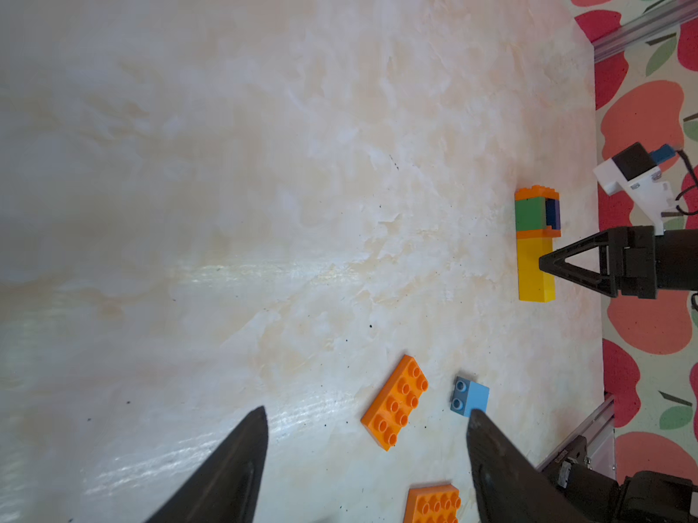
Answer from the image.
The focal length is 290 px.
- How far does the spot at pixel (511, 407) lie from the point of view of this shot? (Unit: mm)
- About 361 mm.
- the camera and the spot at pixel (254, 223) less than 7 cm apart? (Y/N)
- N.
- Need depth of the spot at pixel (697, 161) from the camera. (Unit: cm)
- The depth is 51.4 cm.
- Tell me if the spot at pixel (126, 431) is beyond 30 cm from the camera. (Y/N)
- N.
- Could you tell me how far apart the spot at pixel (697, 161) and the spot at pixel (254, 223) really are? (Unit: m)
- Just about 0.812 m.
